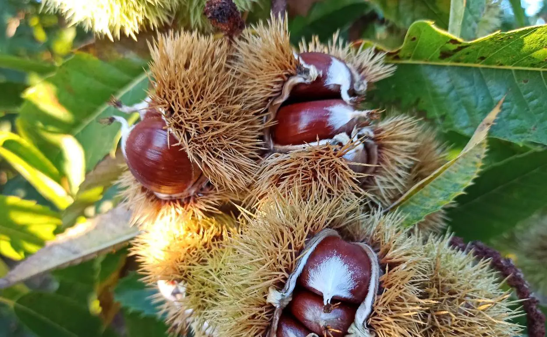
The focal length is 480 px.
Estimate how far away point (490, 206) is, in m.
0.184
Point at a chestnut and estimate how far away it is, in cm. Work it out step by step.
Position in the image: (315, 121)
Endpoints: (271, 129), (374, 111)
Apparent size = sqrt((374 - 271)**2 + (129 - 111)**2) = 105 px
Actual size ~ 3.1 cm
Distance = focal length * actual size / apparent size = 480 * 3.1 / 105 = 14.2 cm
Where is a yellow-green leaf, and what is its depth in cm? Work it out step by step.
Position in the image: (447, 177)
Endpoints: (403, 224), (502, 99)
Apparent size = sqrt((502 - 403)**2 + (224 - 99)**2) = 159 px
Actual size ~ 4.7 cm
Distance = focal length * actual size / apparent size = 480 * 4.7 / 159 = 14.2 cm
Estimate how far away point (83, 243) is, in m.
0.192
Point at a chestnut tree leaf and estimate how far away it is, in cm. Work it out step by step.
Position in the image: (79, 108)
Endpoints: (37, 147), (134, 57)
Apparent size = sqrt((134 - 37)**2 + (147 - 57)**2) = 132 px
Actual size ~ 4.9 cm
Distance = focal length * actual size / apparent size = 480 * 4.9 / 132 = 17.8 cm
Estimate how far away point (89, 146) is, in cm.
17.9
